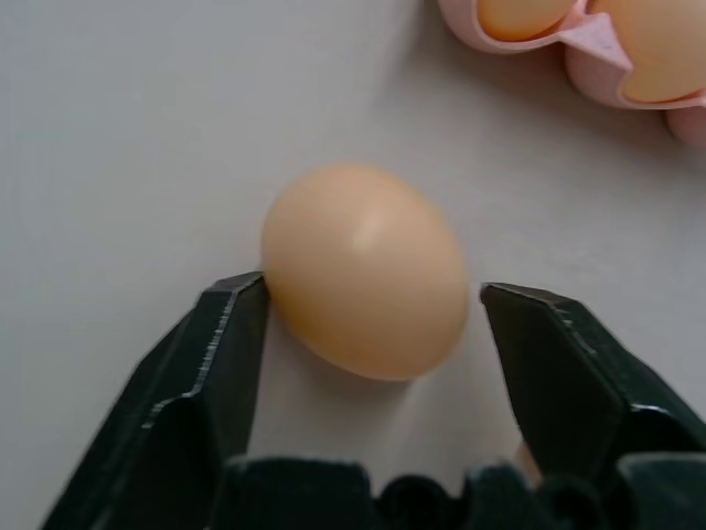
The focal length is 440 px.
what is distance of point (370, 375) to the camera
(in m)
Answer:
Its depth is about 0.091m.
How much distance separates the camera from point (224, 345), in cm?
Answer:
6.7cm from the camera.
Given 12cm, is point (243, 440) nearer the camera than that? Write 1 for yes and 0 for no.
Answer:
1
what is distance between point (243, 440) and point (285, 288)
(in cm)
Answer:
Approximately 2.9cm.
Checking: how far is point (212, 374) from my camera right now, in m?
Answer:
Roughly 0.062m.
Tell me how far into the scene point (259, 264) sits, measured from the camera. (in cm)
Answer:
I'd estimate 9.8cm.
